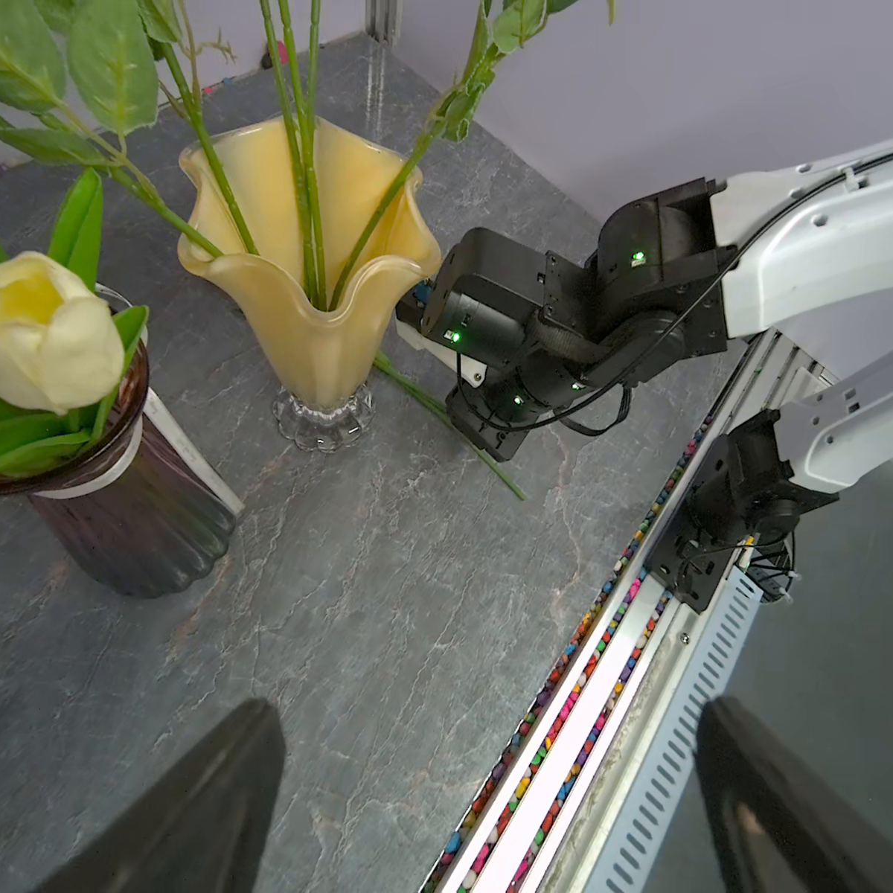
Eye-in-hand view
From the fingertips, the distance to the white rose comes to 0.14 m.
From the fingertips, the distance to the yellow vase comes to 0.26 m.
